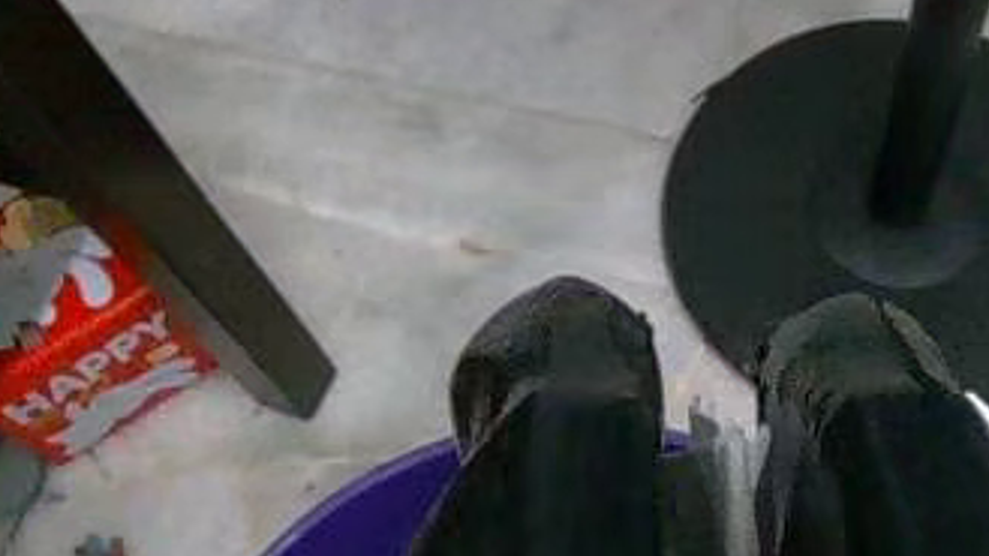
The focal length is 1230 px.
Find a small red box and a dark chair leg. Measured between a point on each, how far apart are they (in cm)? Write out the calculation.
Small red box: at (52, 335), depth ≈ 65.4 cm
Dark chair leg: at (52, 100), depth ≈ 44.3 cm
Offset across the image ≈ 13.2 cm
Depth offset = 65.4 − 44.3 = 21.1 cm
Distance = √(offset across the image² + depth offset²) = √(13.2² + 21.1²) = 24.9 cm
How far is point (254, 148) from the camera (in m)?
0.831
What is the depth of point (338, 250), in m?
0.794
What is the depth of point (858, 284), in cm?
73.3
